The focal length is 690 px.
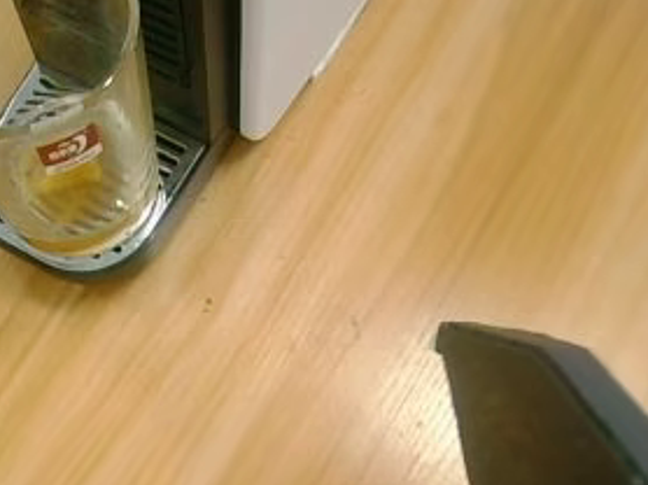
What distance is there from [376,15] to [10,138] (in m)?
0.21

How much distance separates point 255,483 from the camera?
0.25 m

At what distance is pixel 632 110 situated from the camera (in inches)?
13.47

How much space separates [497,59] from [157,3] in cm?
16.9

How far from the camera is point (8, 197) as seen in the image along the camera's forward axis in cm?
21.5

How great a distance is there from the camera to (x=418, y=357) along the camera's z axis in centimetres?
28.3

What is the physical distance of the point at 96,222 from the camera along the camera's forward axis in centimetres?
24.2

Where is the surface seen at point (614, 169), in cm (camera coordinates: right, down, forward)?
(11.6, -2.6, 32.9)

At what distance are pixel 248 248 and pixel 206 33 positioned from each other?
89 mm

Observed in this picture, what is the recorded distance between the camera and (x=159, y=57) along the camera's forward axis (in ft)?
0.84

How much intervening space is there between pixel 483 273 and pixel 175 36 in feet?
0.49

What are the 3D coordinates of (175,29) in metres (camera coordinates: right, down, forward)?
(-0.048, -0.067, 0.238)

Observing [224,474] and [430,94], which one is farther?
[430,94]

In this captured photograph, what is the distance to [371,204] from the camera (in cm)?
31.1

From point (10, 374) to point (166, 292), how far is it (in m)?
0.07

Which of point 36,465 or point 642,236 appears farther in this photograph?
point 642,236

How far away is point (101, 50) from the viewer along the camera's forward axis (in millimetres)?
263

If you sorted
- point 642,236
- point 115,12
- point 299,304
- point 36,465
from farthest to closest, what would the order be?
point 642,236 → point 299,304 → point 36,465 → point 115,12

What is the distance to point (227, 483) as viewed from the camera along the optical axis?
0.824 feet

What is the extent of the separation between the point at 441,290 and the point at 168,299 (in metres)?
0.11

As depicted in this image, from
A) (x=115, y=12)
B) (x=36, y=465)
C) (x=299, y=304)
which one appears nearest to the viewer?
(x=115, y=12)

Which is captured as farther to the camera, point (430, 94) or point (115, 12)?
point (430, 94)

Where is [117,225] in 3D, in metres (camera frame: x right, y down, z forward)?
(-0.074, -0.008, 0.252)
